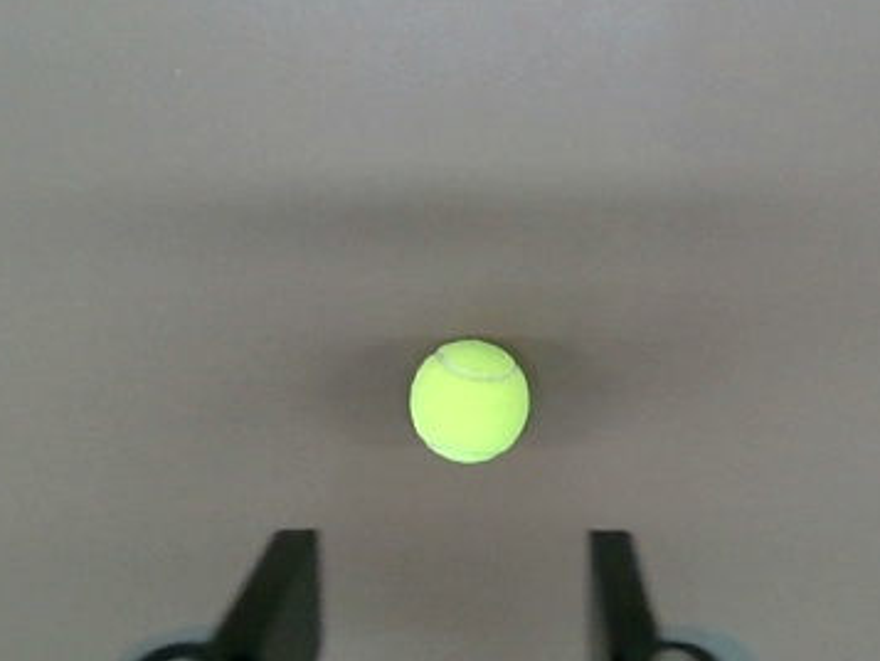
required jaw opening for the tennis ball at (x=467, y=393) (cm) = 5.9
